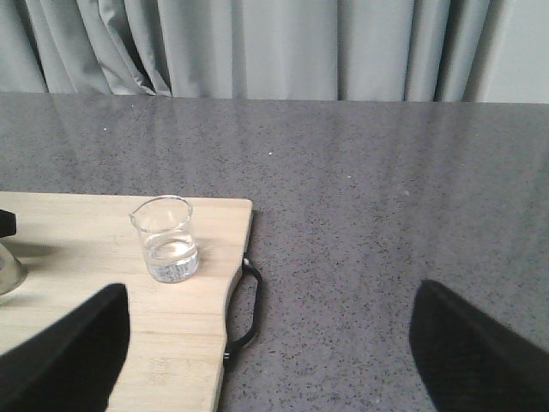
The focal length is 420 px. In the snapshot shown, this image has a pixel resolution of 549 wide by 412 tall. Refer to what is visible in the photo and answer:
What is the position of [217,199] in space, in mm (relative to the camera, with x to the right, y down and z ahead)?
(-65, 3, 455)

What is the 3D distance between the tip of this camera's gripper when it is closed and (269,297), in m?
0.254

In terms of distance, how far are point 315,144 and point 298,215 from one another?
16.7 cm

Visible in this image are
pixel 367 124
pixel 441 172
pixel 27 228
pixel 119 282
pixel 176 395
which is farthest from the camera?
pixel 367 124

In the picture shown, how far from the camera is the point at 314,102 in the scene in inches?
28.17

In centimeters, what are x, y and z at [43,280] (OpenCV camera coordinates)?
(-20.0, 7.1, 36.2)

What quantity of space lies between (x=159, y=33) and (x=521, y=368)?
2.373 feet

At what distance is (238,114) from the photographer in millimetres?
682

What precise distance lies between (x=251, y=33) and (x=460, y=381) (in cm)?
67.6

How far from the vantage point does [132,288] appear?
0.353 m

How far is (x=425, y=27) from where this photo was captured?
2.129 feet

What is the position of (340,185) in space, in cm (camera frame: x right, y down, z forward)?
(7.6, -1.3, 50.7)

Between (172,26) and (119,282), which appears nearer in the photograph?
(119,282)

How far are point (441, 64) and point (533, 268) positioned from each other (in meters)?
0.420

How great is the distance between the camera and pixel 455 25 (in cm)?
65.6

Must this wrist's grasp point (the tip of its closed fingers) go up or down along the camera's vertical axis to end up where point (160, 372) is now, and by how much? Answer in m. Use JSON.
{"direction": "down", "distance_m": 0.087}

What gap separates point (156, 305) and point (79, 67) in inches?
21.82

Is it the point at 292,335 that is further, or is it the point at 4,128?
the point at 4,128

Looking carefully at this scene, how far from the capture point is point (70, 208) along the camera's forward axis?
447 millimetres

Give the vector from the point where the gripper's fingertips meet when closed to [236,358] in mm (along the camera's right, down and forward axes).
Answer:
(-32, 89, 200)

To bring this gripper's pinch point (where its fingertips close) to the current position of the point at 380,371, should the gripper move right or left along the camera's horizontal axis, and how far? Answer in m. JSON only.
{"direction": "right", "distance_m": 0.074}

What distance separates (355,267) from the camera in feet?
1.290

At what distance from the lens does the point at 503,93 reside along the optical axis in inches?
27.27

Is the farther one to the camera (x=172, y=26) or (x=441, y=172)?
(x=172, y=26)

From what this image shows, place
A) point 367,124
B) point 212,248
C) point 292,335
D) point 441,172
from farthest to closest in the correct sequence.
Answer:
point 367,124 → point 441,172 → point 212,248 → point 292,335

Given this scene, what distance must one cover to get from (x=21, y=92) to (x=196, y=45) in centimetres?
33.9

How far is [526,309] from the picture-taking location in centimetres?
35.0
